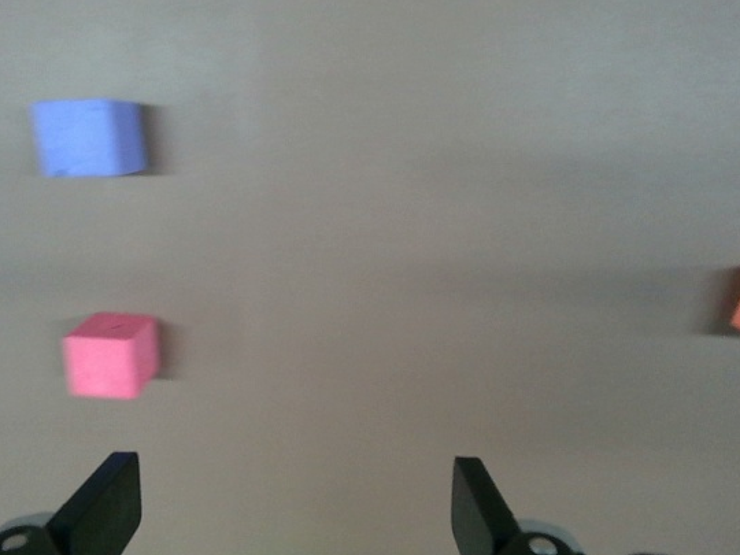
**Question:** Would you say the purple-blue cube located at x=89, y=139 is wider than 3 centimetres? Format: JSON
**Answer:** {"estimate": true}

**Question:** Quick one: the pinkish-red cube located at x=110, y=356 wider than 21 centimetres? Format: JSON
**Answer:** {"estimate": false}

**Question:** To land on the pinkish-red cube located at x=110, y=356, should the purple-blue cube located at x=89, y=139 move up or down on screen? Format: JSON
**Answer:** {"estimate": "down"}

